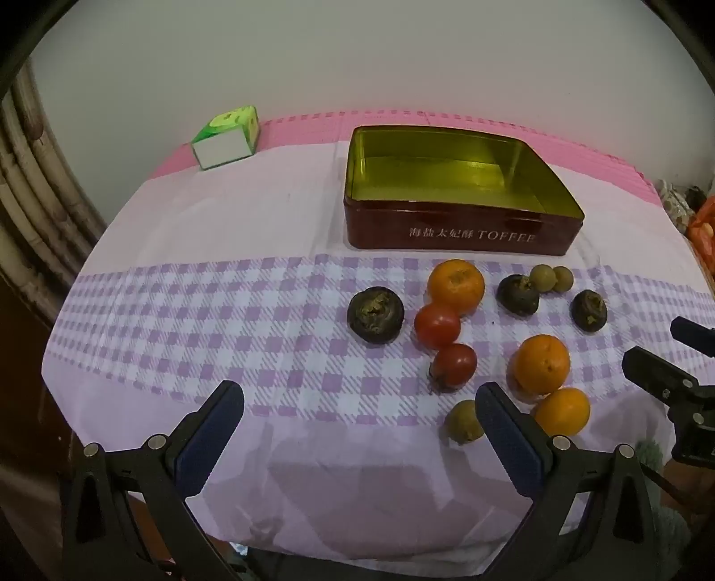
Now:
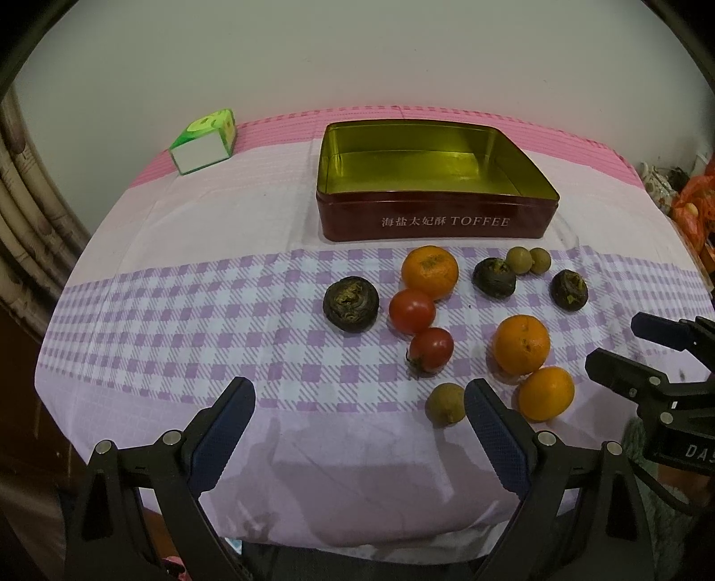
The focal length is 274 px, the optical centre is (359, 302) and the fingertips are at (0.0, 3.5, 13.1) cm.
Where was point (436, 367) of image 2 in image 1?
[458, 383]
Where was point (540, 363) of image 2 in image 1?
[558, 384]
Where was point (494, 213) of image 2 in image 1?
[520, 229]
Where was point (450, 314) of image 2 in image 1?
[474, 330]
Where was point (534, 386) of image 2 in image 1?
[551, 405]
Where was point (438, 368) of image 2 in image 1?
[460, 385]
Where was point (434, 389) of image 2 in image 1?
[455, 406]
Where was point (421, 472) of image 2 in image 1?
[438, 487]
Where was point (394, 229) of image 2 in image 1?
[421, 240]
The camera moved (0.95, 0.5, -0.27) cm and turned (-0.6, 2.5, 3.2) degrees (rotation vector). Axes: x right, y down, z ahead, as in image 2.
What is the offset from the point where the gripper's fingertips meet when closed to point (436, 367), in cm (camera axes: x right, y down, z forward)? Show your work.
Match in image 1: (458, 383)
Lens distortion: too large to triangulate
Depth by eye: about 16.3 cm
Right of the camera: about 4.8 cm
Down from the camera: about 4.1 cm
From the fingertips = (right, down, depth) - fingertips = (4.8, 4.1, 16.3) - (0.0, 3.5, 13.1) = (4.8, 0.6, 3.2) cm
Between the fingers? no
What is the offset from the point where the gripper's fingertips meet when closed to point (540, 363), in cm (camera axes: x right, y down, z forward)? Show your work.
Match in image 1: (558, 384)
Lens distortion: too large to triangulate
Depth by eye: about 14.4 cm
Right of the camera: about 11.5 cm
Down from the camera: about 3.9 cm
From the fingertips = (right, down, depth) - fingertips = (11.5, 3.9, 14.4) - (0.0, 3.5, 13.1) = (11.5, 0.4, 1.3) cm
Between the fingers? no
